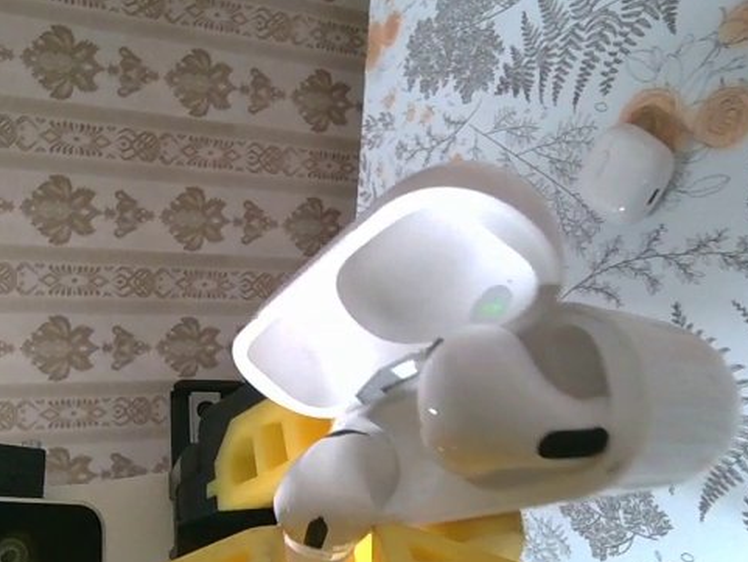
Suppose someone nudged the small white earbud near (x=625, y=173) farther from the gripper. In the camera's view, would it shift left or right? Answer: right
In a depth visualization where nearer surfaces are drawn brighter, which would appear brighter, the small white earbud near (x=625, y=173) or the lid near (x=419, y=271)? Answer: the lid
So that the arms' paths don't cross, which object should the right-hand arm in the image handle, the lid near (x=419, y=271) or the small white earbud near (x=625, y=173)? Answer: the small white earbud
